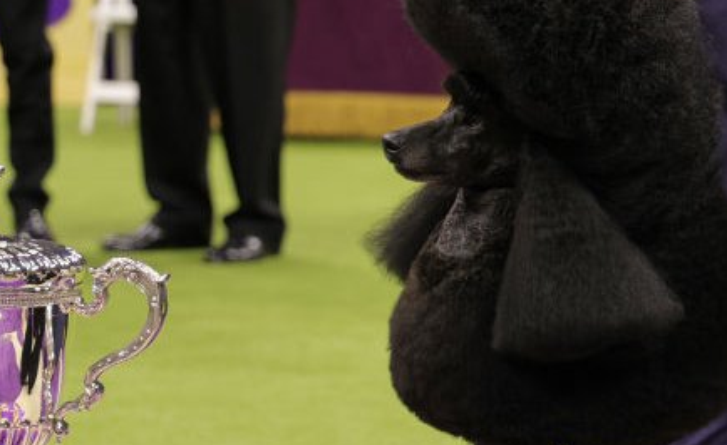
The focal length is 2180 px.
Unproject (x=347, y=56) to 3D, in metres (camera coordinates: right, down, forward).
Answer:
(-0.06, -0.63, 8.23)

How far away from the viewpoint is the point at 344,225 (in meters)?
6.20

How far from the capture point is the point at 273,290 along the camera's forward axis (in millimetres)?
5018

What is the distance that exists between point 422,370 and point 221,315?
2596 mm

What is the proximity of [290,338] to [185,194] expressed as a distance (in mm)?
1273

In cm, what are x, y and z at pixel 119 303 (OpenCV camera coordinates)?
(-52, 17, 471)

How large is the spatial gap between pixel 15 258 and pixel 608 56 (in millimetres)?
767

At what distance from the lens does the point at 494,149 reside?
2049mm

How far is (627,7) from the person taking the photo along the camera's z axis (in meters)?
1.97

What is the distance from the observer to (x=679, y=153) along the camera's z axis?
2.02 meters

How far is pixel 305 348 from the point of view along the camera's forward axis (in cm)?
429

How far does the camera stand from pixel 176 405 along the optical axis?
371 cm

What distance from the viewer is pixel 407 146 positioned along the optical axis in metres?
2.04

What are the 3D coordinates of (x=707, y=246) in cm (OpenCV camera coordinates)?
(33, 2, 205)

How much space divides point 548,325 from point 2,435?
29.5 inches

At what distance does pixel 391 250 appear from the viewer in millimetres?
2185
